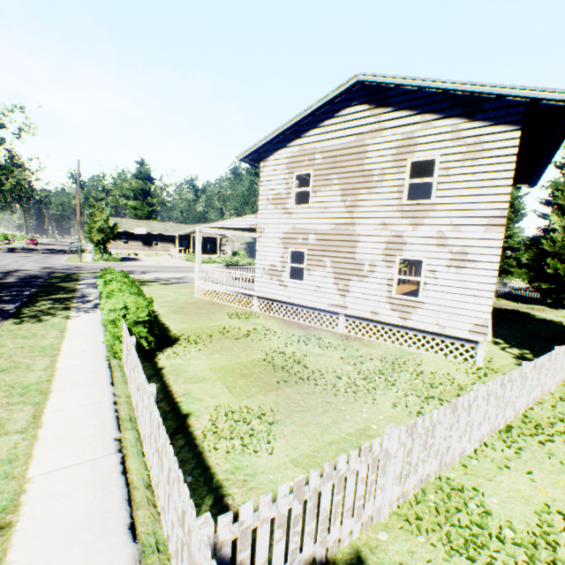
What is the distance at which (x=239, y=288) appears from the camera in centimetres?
1681

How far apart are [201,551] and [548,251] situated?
30.8 m

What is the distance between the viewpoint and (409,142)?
10234 mm

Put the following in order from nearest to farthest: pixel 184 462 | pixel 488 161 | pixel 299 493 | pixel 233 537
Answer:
pixel 233 537
pixel 299 493
pixel 184 462
pixel 488 161

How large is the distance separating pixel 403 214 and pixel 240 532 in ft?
34.5

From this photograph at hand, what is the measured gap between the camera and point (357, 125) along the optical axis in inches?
445

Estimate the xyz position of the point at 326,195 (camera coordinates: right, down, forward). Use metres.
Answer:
(1.90, -3.79, 12.30)

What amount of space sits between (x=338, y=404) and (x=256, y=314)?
8.48 metres

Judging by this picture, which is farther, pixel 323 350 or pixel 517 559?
pixel 323 350

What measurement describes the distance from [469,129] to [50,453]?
43.4 feet

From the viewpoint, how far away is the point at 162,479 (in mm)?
3402

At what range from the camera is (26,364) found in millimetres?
7305

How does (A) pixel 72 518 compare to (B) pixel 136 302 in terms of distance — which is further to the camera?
(B) pixel 136 302

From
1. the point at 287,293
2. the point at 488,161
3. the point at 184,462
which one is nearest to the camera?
the point at 184,462

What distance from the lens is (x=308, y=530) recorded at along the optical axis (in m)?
2.95

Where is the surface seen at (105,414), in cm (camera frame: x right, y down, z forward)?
(-343, 256, 548)

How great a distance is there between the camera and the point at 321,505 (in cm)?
302

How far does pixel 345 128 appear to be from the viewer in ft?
38.1

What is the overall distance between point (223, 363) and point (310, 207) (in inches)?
310

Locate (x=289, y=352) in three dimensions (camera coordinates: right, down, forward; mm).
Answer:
(225, 2383, 9594)

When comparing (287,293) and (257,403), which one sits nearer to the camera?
(257,403)

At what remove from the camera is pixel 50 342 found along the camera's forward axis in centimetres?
887

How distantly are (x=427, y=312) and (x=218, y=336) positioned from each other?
7.77 meters
